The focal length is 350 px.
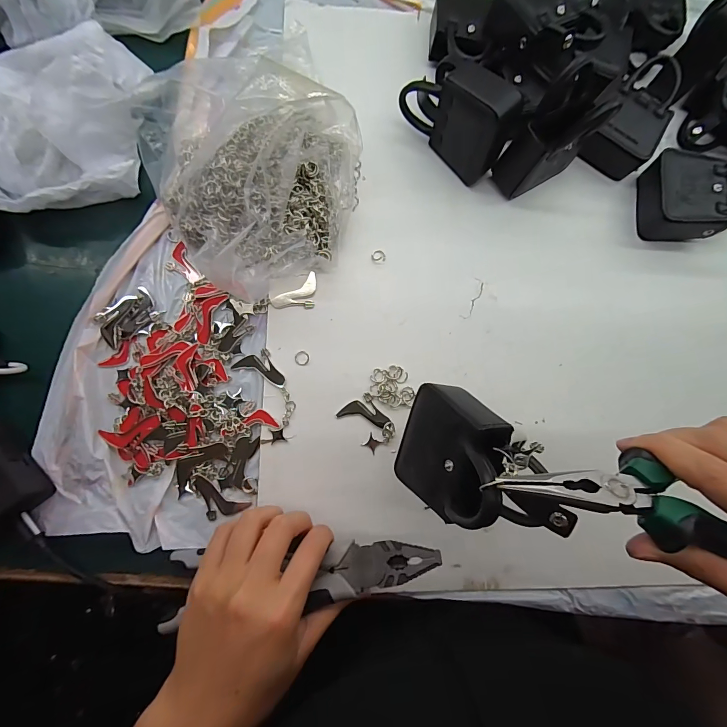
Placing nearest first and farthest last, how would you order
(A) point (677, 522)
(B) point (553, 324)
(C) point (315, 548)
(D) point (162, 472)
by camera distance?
(A) point (677, 522) < (C) point (315, 548) < (D) point (162, 472) < (B) point (553, 324)

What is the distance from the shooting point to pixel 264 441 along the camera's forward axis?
0.965ft

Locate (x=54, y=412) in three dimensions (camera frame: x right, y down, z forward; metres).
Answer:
(-0.251, 0.040, 0.287)

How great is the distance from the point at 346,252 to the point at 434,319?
102 millimetres

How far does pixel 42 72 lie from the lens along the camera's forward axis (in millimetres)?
269

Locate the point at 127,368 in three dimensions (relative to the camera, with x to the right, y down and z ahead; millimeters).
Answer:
(-198, 4, 296)

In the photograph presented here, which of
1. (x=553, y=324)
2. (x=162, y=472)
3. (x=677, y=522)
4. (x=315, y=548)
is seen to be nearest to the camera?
(x=677, y=522)

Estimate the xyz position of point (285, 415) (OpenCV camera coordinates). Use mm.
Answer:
(-66, 44, 299)

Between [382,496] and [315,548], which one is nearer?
[315,548]

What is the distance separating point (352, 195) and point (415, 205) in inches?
2.40

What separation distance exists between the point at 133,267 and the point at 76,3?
208mm

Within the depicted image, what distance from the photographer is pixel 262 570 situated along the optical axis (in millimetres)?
220

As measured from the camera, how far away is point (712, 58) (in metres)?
0.328

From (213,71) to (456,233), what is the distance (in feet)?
0.904

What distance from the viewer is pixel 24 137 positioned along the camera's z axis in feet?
0.907

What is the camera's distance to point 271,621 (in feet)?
0.666

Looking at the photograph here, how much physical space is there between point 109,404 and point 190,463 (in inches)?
3.37

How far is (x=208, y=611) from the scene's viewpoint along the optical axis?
0.214 metres

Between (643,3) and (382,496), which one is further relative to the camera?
(643,3)

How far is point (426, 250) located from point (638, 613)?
359mm

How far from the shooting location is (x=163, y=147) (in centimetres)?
31.7

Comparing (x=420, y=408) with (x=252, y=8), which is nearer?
(x=420, y=408)

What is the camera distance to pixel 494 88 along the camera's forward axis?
0.283 meters
